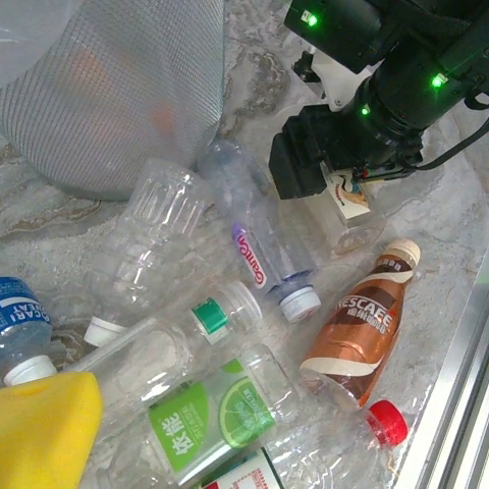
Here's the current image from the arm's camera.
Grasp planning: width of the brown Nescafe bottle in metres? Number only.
0.053

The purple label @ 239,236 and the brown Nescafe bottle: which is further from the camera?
purple label

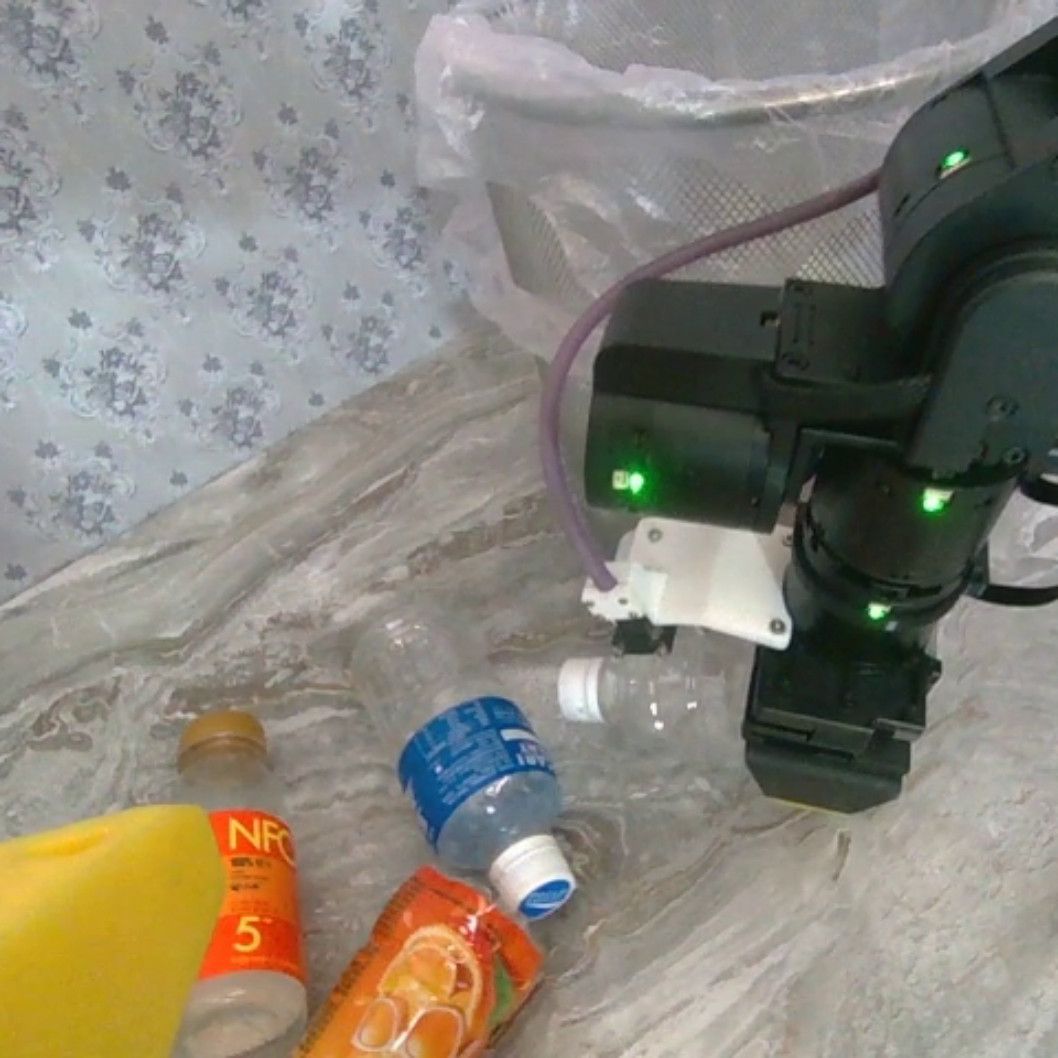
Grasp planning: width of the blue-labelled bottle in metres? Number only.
0.060

